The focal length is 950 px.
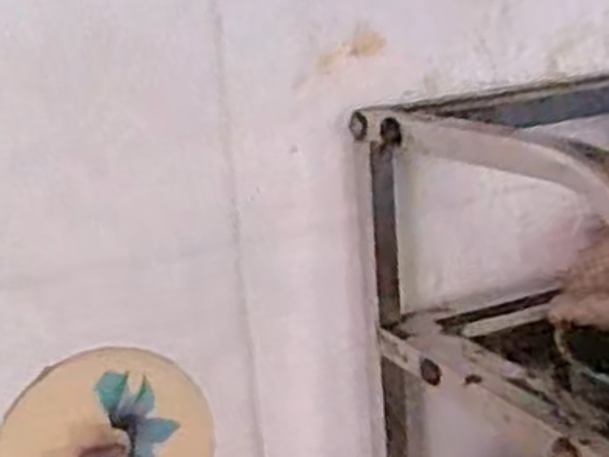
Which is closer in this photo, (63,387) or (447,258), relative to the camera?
(63,387)

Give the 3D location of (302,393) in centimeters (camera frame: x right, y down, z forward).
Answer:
(-0.2, 6.2, 36.5)

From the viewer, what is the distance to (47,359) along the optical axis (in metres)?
0.31

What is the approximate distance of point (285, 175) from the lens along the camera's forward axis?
0.34 metres

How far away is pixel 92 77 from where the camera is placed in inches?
12.06

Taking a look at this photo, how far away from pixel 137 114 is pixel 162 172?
0.02 m

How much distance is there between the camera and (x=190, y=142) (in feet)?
1.06

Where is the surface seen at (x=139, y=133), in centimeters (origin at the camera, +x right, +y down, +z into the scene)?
(-5.6, -3.2, 31.7)

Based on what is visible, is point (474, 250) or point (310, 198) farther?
point (474, 250)

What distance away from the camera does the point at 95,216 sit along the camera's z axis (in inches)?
12.44

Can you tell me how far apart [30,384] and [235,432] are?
0.264 ft

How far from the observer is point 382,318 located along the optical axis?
349mm

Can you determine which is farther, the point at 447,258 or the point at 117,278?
the point at 447,258

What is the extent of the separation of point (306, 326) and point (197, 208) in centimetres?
6.2

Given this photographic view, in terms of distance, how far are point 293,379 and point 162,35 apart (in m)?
0.14

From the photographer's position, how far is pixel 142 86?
1.030ft

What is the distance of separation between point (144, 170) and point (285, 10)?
0.07 meters

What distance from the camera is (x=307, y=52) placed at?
336 mm

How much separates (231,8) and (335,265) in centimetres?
10.0

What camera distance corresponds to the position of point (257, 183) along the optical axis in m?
0.34

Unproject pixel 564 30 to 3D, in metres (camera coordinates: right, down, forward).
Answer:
(0.098, -0.076, 0.382)
